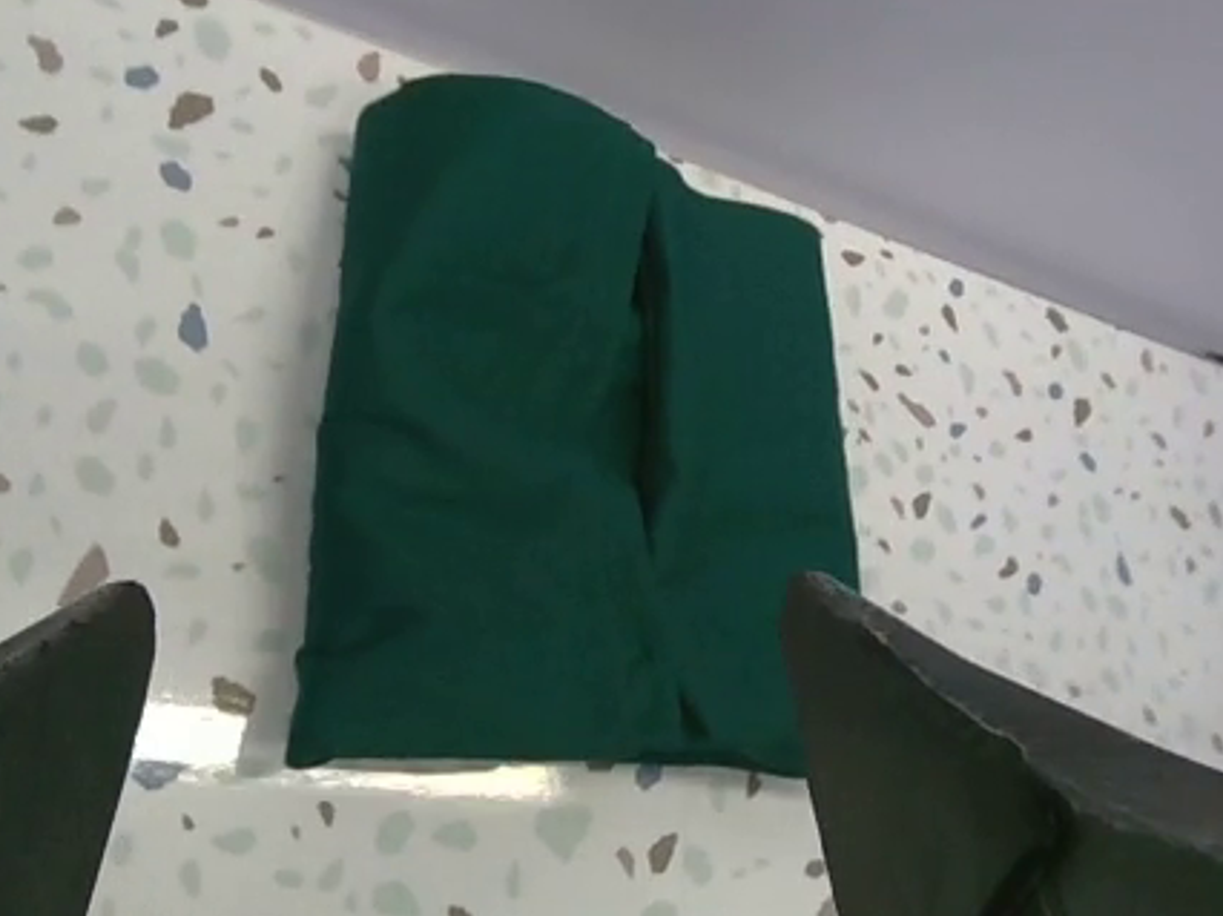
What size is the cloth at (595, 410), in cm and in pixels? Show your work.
True size ≈ 28.4 cm
Edges: (561, 760), (624, 125)
Apparent size = √((624 − 561)² + (760 − 125)²) = 638 px
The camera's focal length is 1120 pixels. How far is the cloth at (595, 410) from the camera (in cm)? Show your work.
Depth = focal length × true size ÷ apparent size = 1120 × 28.4 ÷ 638 = 49.9 cm
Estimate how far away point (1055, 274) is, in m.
0.777
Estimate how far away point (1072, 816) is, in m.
0.074
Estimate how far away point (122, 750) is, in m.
0.136
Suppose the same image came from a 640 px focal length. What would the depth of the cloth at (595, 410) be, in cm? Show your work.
Depth = focal length × true size ÷ apparent size = 640 × 28.4 ÷ 638 = 28.5 cm
